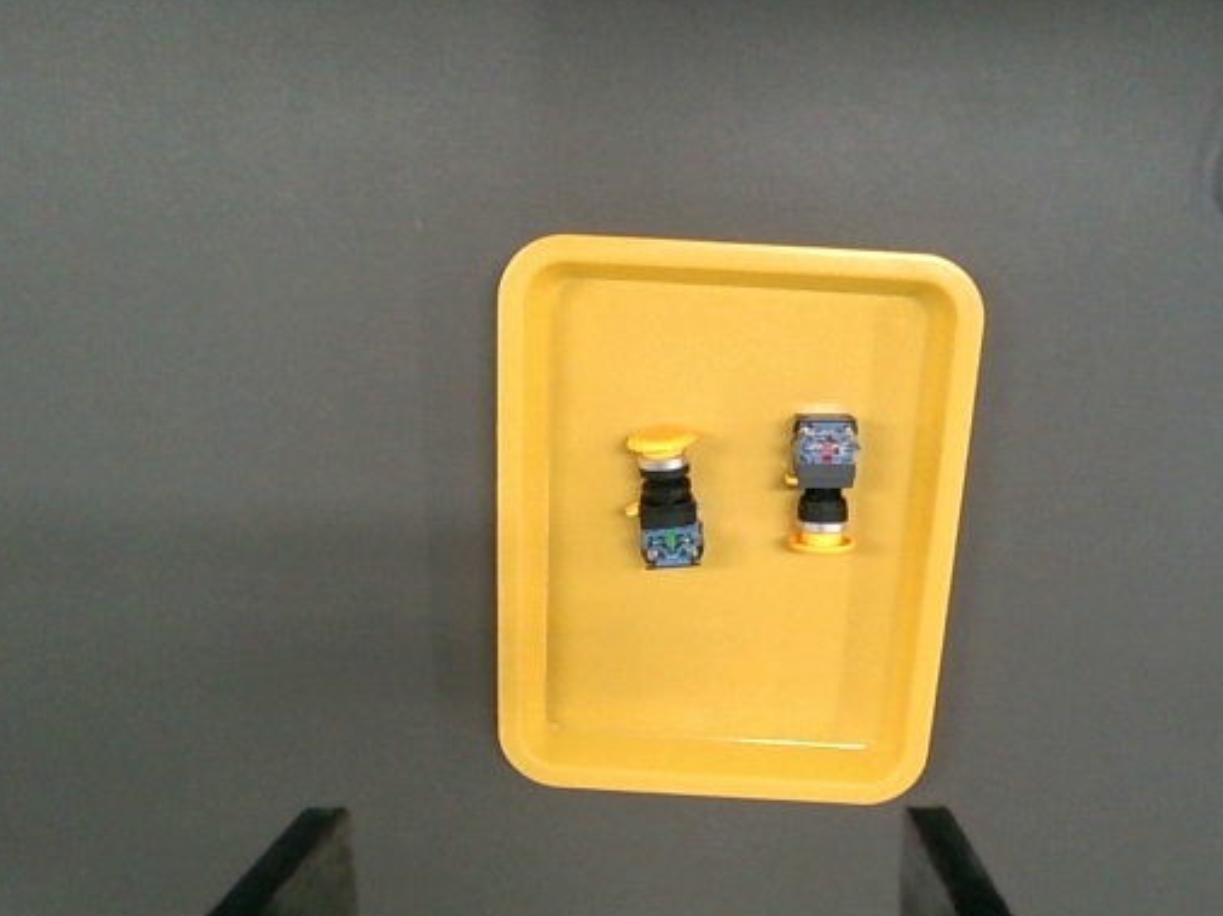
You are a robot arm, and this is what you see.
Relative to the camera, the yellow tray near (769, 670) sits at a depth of 23 inches.
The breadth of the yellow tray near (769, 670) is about 10 inches.
